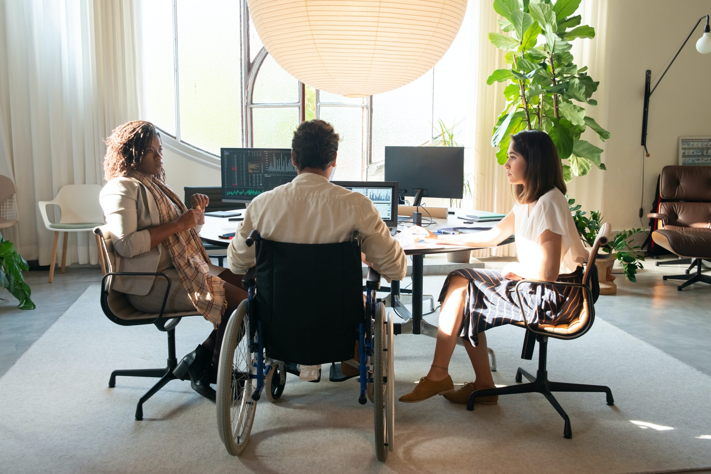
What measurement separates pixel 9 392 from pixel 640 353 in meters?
3.09

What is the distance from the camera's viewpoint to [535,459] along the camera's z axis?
190 cm

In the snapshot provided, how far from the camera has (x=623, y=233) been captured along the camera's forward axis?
4.34 meters

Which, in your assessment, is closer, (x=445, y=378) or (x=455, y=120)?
(x=445, y=378)

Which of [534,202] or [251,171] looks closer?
[534,202]

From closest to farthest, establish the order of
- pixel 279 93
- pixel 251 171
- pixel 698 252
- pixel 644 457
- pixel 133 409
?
pixel 644 457 < pixel 133 409 < pixel 251 171 < pixel 698 252 < pixel 279 93

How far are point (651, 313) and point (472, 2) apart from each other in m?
3.08

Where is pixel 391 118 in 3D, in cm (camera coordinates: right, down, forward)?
(36, -117, 540)

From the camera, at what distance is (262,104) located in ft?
17.2

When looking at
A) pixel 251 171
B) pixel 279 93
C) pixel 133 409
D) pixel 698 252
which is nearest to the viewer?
pixel 133 409

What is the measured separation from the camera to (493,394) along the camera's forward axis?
227 centimetres

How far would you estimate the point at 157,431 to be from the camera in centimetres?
210

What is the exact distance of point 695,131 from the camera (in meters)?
5.43

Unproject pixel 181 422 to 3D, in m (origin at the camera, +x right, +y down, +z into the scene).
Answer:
(-0.69, 0.74, 2.17)

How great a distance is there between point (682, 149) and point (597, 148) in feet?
5.96

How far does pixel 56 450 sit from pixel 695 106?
597 centimetres

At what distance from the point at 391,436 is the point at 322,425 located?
401 millimetres

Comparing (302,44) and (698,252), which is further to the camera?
(698,252)

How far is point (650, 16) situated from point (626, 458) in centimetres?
474

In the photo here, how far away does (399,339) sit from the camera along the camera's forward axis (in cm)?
318

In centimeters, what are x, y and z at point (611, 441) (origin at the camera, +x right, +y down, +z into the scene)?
(95, 76, 202)

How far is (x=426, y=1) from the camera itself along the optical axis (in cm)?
204

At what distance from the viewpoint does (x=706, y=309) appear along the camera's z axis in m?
3.76
